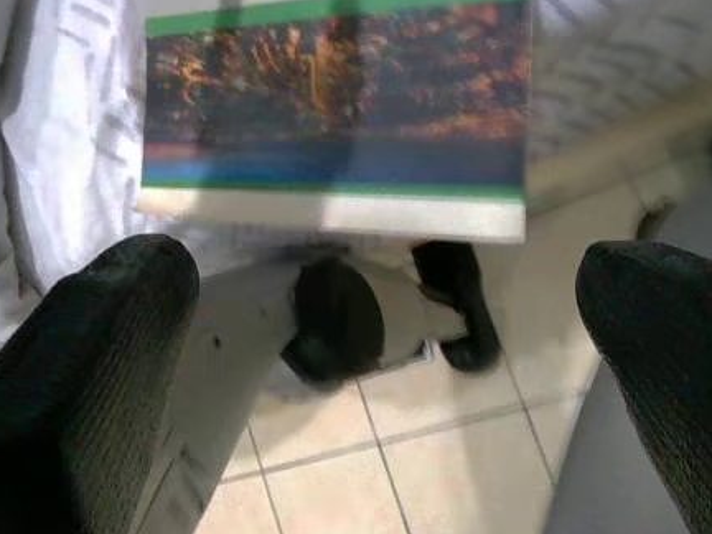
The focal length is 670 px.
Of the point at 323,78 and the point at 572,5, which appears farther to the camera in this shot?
the point at 323,78

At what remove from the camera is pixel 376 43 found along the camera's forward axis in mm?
284

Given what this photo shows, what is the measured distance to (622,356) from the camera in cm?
9.6

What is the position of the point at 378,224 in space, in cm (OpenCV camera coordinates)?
(1.0, -1.9, 29.9)

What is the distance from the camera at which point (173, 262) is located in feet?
0.32

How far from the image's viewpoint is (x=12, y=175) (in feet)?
1.35

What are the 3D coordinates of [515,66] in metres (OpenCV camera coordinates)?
(0.063, -0.079, 0.260)

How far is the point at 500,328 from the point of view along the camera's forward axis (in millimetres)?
741

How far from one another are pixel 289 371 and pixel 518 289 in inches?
15.39

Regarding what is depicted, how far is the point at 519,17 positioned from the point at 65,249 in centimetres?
30.3

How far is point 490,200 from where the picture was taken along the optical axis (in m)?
0.27

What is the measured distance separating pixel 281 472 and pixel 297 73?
71.5cm

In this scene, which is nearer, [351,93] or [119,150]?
[351,93]

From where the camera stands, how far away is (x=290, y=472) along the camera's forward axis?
2.975 ft

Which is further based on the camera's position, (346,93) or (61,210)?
(61,210)

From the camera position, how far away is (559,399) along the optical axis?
71.6 cm

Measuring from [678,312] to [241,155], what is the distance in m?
0.27

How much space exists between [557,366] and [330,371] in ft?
1.26

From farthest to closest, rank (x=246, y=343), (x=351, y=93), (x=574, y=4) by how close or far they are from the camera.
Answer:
(x=246, y=343) → (x=351, y=93) → (x=574, y=4)

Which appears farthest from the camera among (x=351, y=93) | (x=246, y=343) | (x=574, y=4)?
(x=246, y=343)

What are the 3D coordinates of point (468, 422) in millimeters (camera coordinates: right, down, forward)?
(127, 175, 772)

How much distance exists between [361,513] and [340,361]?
1.688 ft

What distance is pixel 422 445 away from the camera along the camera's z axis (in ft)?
2.64
